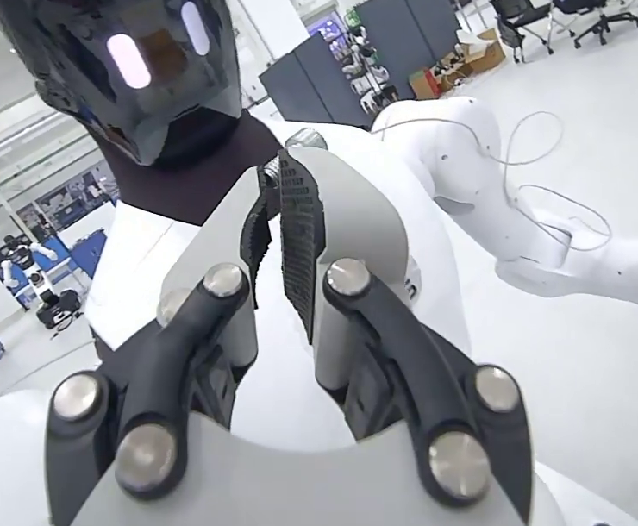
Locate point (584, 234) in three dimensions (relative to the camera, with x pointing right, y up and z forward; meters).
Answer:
(0.340, 0.034, 0.538)

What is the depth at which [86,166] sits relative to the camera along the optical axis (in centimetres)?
565.6

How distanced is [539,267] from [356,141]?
35.1 centimetres

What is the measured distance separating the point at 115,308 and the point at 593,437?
4.496 feet

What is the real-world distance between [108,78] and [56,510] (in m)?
0.257

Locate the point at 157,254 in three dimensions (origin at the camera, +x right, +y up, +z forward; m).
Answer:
(-0.124, 0.006, 0.311)

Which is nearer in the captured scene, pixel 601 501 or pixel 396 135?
pixel 396 135

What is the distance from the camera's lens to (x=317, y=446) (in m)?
0.298

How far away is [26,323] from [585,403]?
5.094 metres

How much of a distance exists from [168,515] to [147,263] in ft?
0.911

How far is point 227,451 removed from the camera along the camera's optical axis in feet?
0.215

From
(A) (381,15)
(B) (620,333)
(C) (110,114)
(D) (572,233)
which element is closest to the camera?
(C) (110,114)

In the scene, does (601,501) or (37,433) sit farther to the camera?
(601,501)

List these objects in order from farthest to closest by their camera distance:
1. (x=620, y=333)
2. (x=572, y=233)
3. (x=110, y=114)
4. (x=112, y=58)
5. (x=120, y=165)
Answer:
(x=620, y=333)
(x=572, y=233)
(x=120, y=165)
(x=110, y=114)
(x=112, y=58)

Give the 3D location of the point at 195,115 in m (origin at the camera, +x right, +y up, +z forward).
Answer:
(-0.098, 0.110, 0.299)

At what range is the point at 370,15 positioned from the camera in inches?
146.48

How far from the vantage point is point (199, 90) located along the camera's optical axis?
0.281 m

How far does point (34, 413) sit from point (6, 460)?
0.030m

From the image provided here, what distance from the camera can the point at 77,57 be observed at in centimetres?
23.1

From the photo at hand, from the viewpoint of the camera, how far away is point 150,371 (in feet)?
0.238

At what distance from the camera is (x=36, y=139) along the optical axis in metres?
5.471

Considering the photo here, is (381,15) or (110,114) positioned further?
(381,15)

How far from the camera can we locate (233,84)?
298 millimetres
